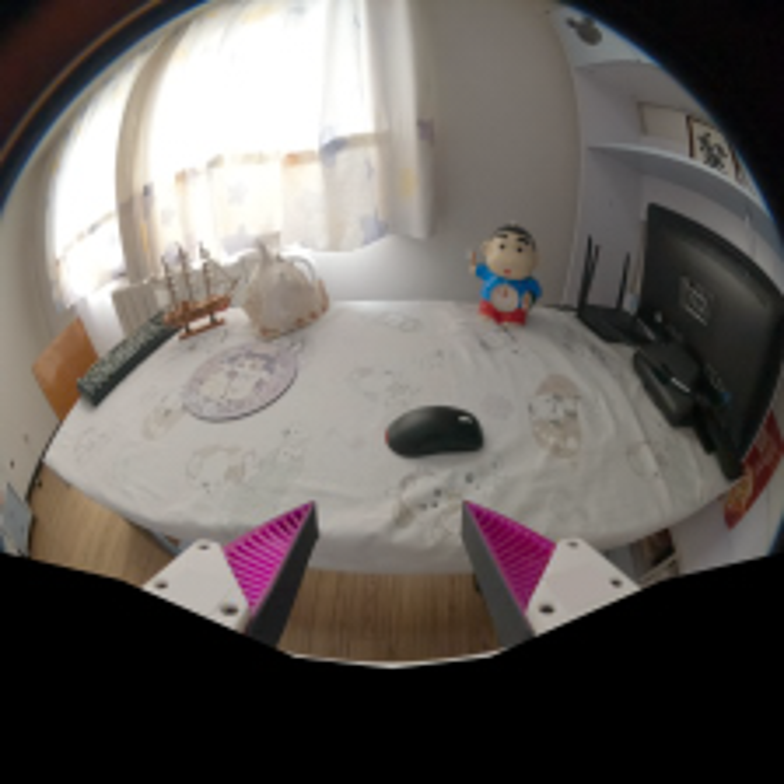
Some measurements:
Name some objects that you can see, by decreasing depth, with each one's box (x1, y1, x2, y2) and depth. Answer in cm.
1. cartoon boy figurine: [469, 224, 542, 326]; 58.5 cm
2. wooden model ship: [164, 245, 238, 340]; 58.2 cm
3. white fabric bag: [242, 242, 329, 340]; 57.2 cm
4. round purple placemat: [182, 343, 298, 420]; 49.8 cm
5. black computer mouse: [385, 406, 483, 458]; 38.0 cm

